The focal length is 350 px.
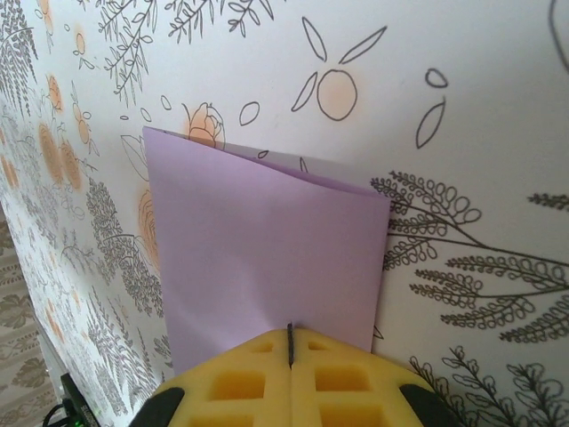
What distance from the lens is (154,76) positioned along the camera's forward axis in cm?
10.9

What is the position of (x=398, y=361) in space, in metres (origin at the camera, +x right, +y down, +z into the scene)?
(0.023, 0.031, 0.071)

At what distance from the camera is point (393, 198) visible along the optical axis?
6.3 cm

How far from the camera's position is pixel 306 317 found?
0.087m

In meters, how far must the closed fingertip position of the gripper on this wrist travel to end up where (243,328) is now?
0.023

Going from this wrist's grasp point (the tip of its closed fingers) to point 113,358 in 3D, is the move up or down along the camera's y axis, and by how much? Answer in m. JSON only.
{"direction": "down", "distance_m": 0.073}

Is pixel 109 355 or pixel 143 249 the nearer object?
pixel 143 249

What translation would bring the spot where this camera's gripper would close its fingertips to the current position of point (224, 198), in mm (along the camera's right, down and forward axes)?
(-19, -40, 5)

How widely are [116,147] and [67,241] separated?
0.157 m

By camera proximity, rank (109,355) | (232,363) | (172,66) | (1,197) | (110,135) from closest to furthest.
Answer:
(232,363) → (172,66) → (110,135) → (109,355) → (1,197)

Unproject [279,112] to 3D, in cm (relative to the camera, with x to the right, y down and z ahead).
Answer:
(-0.2, -2.2, 7.6)

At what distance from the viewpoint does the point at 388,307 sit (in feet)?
0.228

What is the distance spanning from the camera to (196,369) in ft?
0.226

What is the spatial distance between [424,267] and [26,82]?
267mm

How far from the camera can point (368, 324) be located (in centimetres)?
7.4

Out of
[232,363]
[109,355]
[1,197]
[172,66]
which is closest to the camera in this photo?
[232,363]

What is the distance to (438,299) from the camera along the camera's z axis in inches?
2.42

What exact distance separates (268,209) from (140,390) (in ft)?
0.672

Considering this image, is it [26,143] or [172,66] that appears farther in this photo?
[26,143]

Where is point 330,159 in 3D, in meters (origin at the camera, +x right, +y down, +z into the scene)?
(0.009, -0.011, 0.070)

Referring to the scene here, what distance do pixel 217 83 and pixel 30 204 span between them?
0.333 meters

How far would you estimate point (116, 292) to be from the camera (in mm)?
202

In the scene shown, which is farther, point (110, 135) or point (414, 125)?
point (110, 135)

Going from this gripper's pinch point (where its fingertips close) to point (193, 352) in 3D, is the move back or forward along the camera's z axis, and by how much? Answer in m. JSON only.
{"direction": "forward", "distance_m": 0.049}

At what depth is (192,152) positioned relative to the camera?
104mm

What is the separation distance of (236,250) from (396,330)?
0.049 metres

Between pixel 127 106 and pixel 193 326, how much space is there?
87 millimetres
